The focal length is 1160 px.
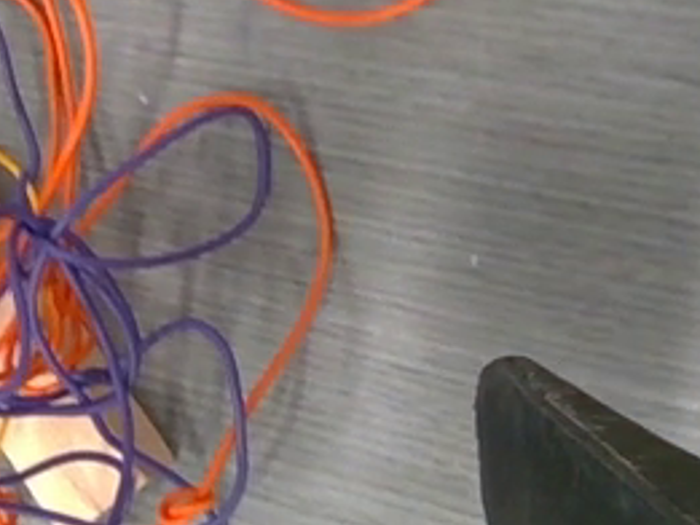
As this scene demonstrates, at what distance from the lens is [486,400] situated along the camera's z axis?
0.15 m

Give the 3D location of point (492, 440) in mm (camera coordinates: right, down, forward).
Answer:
(17, 22, 148)

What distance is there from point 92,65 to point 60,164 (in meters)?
0.02

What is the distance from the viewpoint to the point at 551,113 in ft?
0.67

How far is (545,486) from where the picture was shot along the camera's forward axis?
0.408 ft

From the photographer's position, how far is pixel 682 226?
20.1 centimetres

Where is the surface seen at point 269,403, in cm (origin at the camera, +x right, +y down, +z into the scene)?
(-1.6, 2.7, 22.7)

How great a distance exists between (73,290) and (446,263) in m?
0.07

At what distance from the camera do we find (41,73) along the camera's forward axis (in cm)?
22.8

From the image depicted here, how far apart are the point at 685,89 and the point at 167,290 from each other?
0.334 ft

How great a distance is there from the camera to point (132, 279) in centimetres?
23.0

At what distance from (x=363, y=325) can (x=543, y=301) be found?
33mm

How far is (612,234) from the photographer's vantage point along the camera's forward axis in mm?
205

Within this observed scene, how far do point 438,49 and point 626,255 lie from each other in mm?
48

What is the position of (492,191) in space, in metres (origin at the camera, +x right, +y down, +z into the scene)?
(0.024, -0.013, 0.209)

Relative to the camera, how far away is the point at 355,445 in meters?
0.22

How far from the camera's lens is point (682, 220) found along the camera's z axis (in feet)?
0.66

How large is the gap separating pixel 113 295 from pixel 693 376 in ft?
0.33
